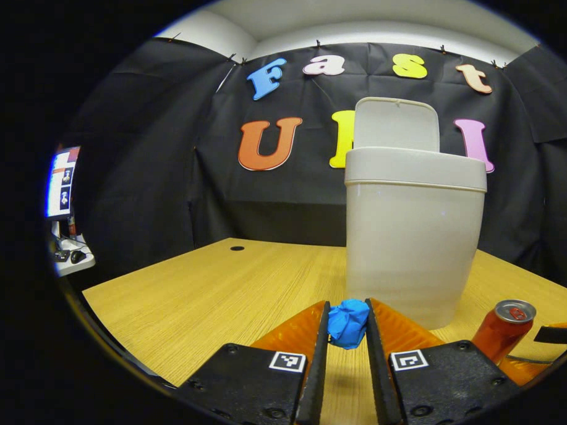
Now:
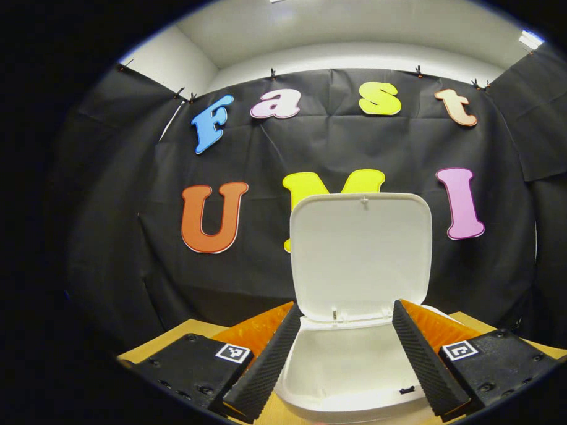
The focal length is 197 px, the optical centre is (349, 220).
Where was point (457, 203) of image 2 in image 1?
[471, 145]
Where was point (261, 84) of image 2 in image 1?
[309, 51]
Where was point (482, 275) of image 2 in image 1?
[491, 212]
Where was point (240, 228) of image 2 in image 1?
[293, 149]
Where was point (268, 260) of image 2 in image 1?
[314, 174]
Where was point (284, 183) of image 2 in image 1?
[333, 117]
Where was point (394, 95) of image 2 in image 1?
[421, 64]
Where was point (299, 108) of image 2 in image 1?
[344, 69]
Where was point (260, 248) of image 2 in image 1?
[308, 164]
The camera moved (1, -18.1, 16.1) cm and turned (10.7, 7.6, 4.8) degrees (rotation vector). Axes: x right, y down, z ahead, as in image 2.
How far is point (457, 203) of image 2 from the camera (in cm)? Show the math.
Match in image 1: (471, 145)
Lens distortion: too large to triangulate
Estimated depth ~ 59.0 cm
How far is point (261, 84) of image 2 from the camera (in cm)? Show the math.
Match in image 1: (309, 51)
Lens distortion: too large to triangulate
Estimated depth ~ 62.1 cm
